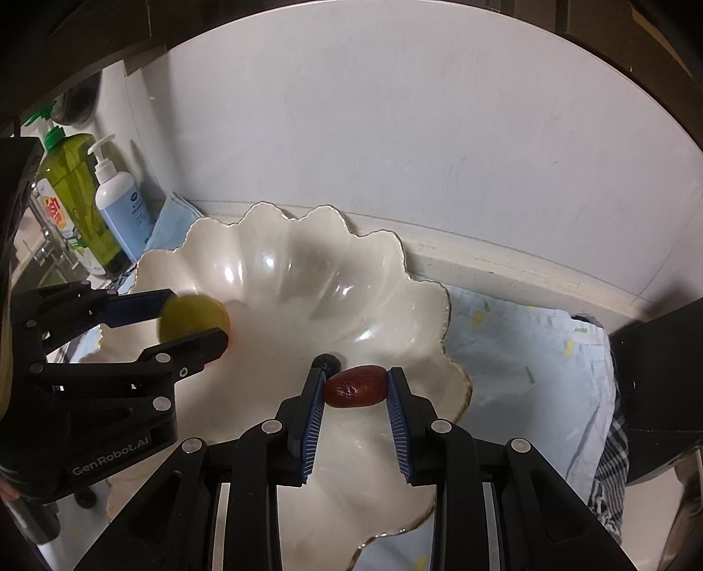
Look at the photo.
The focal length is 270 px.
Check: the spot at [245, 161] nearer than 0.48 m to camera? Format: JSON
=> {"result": true}
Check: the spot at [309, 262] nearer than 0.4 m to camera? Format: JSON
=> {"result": true}
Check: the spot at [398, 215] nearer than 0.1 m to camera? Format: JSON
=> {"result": false}
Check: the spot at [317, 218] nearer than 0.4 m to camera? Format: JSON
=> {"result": true}
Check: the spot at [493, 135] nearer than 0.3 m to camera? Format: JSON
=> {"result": true}
